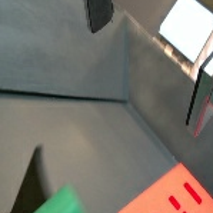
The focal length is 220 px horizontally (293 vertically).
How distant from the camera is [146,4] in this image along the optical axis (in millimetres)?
1125

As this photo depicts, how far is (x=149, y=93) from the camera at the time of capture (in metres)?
0.615

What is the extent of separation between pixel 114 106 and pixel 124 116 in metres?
0.032

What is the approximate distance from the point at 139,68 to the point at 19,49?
0.345 metres

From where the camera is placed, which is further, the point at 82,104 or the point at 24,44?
the point at 82,104

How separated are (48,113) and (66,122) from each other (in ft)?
0.112

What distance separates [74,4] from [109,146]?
0.255 m

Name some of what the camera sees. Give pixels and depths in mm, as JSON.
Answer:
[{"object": "white block", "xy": [183, 26], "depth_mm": 2560}]

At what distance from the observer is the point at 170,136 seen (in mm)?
569

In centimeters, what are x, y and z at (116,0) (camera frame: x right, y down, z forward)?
(5.7, -43.5, 122.2)

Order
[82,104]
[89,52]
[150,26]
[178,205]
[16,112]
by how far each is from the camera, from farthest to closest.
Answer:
[150,26] → [89,52] → [82,104] → [16,112] → [178,205]

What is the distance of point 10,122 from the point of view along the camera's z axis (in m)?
0.338

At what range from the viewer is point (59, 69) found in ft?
1.502

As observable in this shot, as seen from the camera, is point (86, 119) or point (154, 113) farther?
point (154, 113)

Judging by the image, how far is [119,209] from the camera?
33.2 centimetres

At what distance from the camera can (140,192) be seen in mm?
387

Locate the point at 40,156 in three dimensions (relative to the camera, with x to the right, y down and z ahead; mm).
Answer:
(-60, 35, 214)

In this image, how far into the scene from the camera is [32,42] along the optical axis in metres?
0.415
